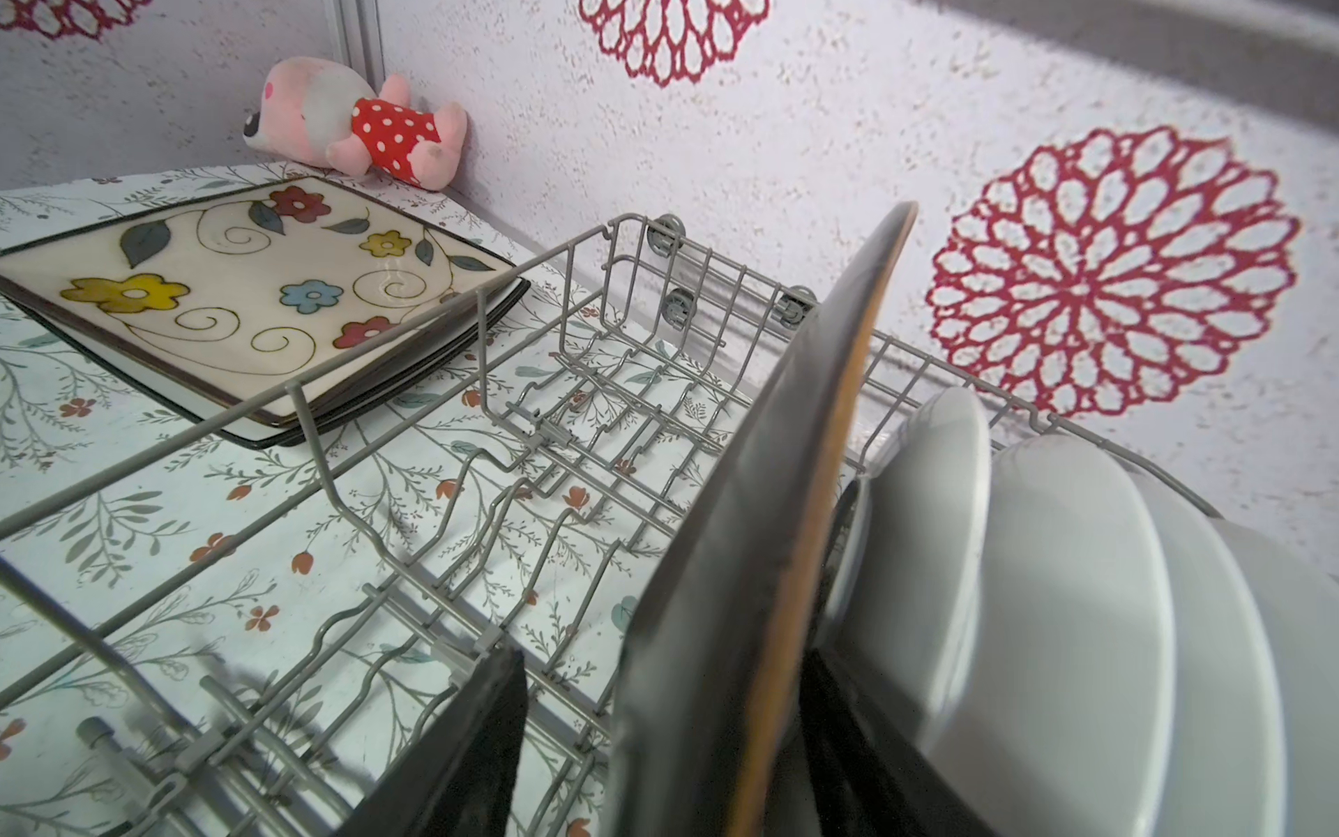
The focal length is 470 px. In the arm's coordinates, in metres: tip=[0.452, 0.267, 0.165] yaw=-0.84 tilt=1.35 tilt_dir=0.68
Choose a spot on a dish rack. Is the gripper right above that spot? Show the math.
Dish rack: at (708, 341)
Where the gripper would land: below the image
Gap right in the image: about 0.072 m
Gap up in the image: about 0.321 m
Image right, in the arm's axes = (cos(yaw), sin(yaw)) = (cos(-0.84), sin(-0.84)) = (0.667, -0.745)
Image up, in the arm's axes = (-sin(yaw), cos(yaw)) = (0.745, 0.667)
Move = gap right * image right + gap up * image up = 0.072 * (0.667, -0.745) + 0.321 * (0.745, 0.667) = (0.287, 0.160) m
Target = tip + move = (0.452, 0.267) + (0.287, 0.160) = (0.739, 0.427) m
Length of the move = sqrt(0.287^2 + 0.160^2) = 0.329 m
Lined up (within 0.02 m)? 0.329 >= 0.02, so no
